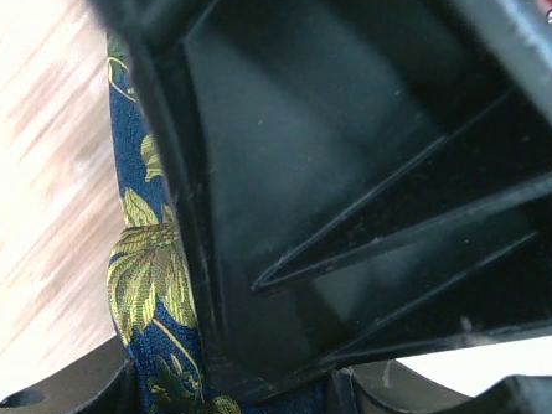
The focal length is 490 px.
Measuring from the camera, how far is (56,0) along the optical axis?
139mm

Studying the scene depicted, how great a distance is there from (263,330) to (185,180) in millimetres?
37

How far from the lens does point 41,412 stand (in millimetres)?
61

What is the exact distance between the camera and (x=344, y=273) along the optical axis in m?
0.074

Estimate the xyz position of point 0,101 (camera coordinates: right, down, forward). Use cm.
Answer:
(-8.0, -3.1, 13.9)

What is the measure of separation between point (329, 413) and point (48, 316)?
0.307 feet

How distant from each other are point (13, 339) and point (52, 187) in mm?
49

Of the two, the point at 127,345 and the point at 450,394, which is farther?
the point at 127,345

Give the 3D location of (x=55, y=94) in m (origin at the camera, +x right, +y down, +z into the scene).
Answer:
(-0.064, -0.033, 0.141)

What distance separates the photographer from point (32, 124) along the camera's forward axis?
14.0cm

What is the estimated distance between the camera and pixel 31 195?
141mm

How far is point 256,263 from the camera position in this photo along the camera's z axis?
0.076 meters

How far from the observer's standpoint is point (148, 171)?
0.426 feet

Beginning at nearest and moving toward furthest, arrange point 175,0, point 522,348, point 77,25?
1. point 175,0
2. point 77,25
3. point 522,348

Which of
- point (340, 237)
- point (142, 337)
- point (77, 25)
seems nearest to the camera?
point (340, 237)

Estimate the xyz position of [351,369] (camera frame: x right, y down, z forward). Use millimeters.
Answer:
(14, 30, 88)

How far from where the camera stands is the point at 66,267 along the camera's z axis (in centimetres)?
14.4

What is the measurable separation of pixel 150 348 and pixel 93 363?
0.012 meters

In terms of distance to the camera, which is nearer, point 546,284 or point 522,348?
point 546,284

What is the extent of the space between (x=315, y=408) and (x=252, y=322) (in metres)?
0.032

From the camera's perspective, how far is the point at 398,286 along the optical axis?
75mm

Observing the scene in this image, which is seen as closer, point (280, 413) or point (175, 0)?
point (175, 0)

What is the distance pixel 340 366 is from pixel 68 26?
4.72 inches
